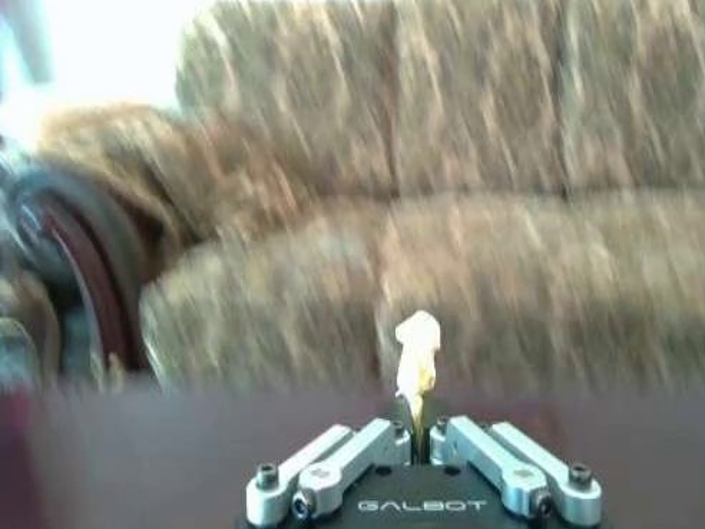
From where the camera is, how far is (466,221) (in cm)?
126.9

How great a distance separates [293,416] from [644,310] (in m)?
0.734

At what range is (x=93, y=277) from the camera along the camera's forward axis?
3.663ft

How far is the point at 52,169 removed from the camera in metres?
1.086

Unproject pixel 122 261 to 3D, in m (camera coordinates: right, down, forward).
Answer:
(-0.531, -0.005, 1.113)

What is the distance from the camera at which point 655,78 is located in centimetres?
134.0

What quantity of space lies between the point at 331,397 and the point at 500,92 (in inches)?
42.88

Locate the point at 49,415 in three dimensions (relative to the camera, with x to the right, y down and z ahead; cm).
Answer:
(-41.0, 15.3, 65.7)

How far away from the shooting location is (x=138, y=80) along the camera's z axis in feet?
6.362

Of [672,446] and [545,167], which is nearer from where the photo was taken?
[672,446]

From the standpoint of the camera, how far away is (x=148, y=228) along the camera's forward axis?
1139mm

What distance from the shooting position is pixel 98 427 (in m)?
0.627

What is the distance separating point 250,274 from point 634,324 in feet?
2.710

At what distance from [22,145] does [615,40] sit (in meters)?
1.747

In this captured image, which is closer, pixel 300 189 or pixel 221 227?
pixel 221 227

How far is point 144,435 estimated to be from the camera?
1.997 feet

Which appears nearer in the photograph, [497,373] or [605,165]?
[497,373]
